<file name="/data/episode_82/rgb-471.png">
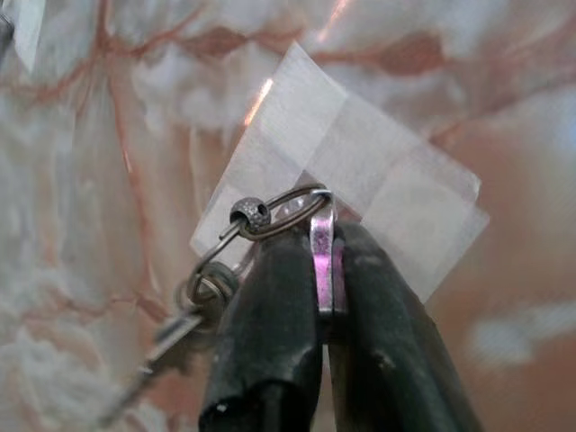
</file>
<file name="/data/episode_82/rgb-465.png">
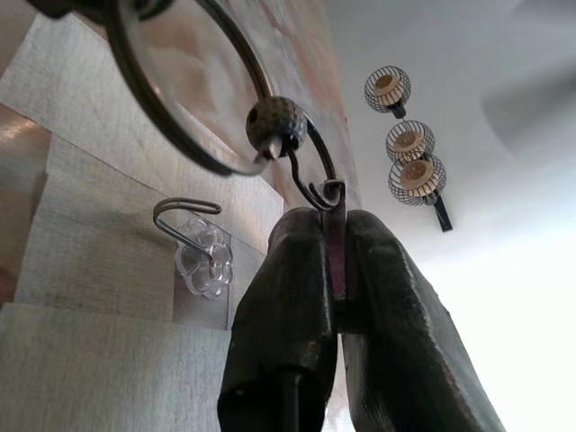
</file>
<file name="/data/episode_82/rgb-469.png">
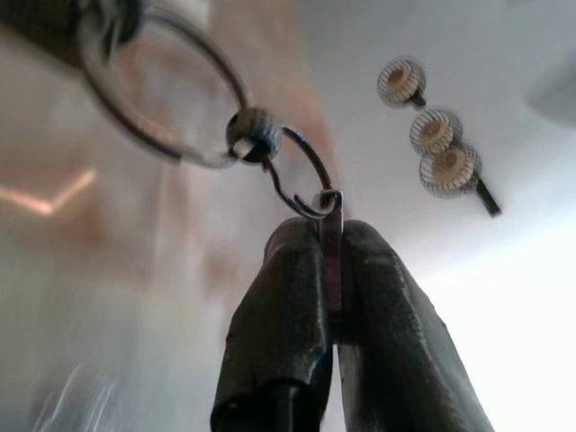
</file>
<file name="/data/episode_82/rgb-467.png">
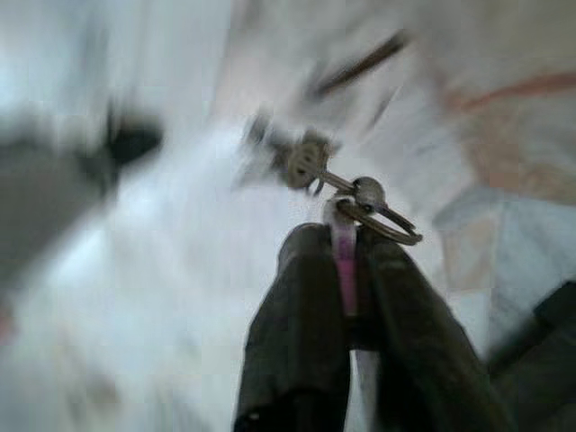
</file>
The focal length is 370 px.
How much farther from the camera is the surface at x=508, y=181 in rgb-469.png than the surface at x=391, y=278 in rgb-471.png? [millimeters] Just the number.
769

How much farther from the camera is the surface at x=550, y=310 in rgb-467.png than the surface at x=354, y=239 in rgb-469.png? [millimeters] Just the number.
868

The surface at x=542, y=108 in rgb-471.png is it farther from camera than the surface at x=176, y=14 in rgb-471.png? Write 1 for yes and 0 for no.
0

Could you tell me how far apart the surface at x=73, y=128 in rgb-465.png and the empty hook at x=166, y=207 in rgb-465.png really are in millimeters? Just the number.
34

